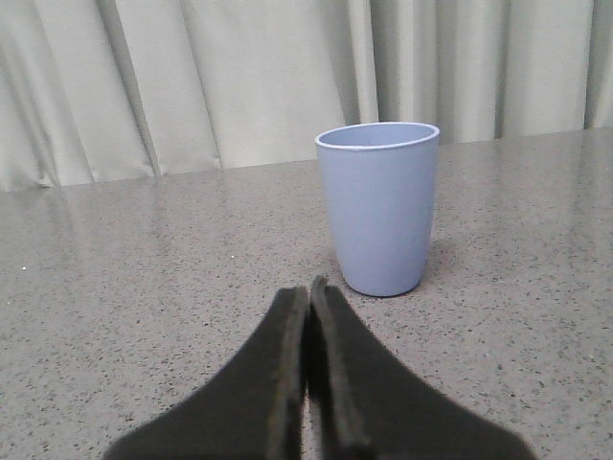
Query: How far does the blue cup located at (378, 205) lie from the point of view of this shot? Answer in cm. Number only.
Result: 27.8
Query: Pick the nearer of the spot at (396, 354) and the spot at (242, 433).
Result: spot at (242, 433)
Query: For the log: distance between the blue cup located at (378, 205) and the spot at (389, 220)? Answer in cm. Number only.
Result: 1.3
